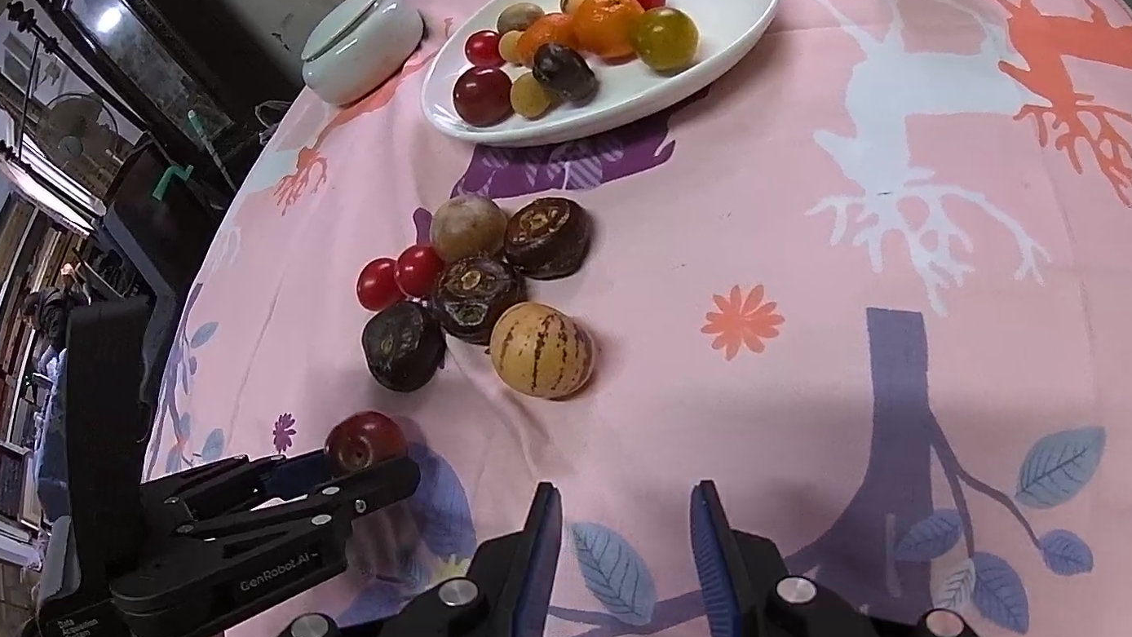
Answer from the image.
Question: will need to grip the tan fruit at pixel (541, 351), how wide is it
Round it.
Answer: 4 cm

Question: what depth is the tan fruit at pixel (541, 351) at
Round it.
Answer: 18 cm

